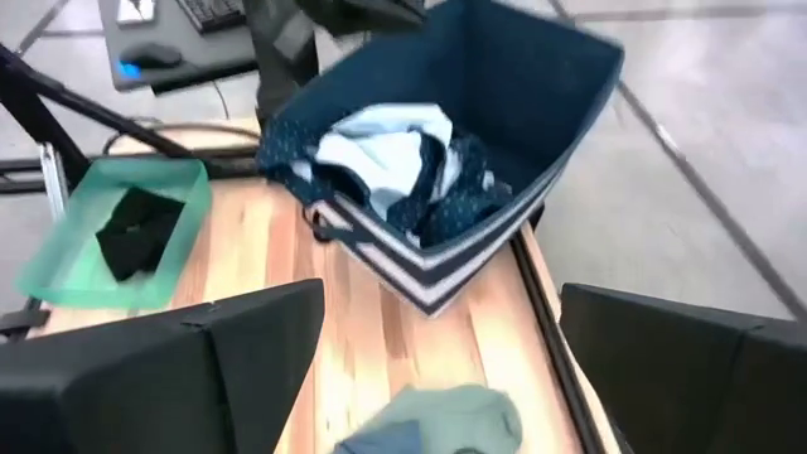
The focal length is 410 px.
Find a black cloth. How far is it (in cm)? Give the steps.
Position in the image: (133, 237)
Opposite edges: (114, 276), (152, 193)
Size in the image = √((152 - 114)² + (276 - 193)²) = 91 px
True size ≈ 15.2 cm
Distance = focal length × true size / size in the image = 410 × 15.2 / 91 = 68.5 cm
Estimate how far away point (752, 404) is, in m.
0.057
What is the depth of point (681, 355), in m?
0.069
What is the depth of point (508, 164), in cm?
72.4
